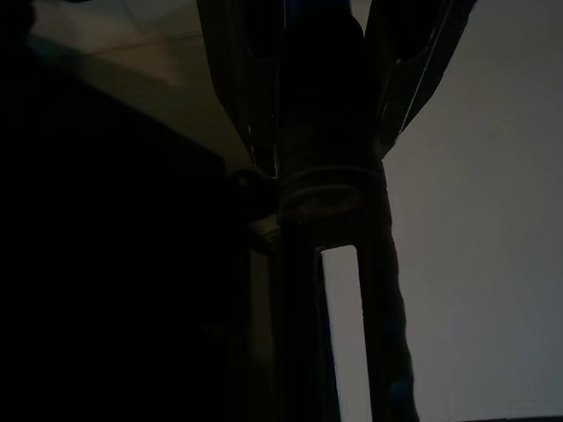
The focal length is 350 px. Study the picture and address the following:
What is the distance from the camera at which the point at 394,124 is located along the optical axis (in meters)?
0.079

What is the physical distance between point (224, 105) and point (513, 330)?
18.71 inches

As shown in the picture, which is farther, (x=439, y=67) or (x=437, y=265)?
(x=437, y=265)

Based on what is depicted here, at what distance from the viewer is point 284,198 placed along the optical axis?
7.1 cm

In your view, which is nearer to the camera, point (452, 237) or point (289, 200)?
point (289, 200)

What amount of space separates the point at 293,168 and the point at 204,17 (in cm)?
3.2

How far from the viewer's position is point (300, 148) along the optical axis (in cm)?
7.2

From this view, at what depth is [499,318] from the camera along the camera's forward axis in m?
0.426

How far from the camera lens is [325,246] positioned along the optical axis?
0.069 m

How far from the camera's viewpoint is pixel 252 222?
2.811 ft

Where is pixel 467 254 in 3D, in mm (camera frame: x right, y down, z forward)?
(239, 47, 454)

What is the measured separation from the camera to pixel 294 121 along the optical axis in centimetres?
7.4

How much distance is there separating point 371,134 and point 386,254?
0.083 feet

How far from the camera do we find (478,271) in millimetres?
447

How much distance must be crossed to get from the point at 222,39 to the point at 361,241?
46mm

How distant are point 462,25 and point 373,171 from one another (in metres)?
0.031

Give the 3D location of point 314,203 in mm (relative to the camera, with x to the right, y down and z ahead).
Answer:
(6, -3, 69)

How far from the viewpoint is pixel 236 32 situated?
0.062 metres

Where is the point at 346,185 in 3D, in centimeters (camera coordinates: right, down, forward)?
(1.2, -0.6, 6.8)

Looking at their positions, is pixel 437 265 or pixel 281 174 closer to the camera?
pixel 281 174

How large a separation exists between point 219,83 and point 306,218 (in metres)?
0.033
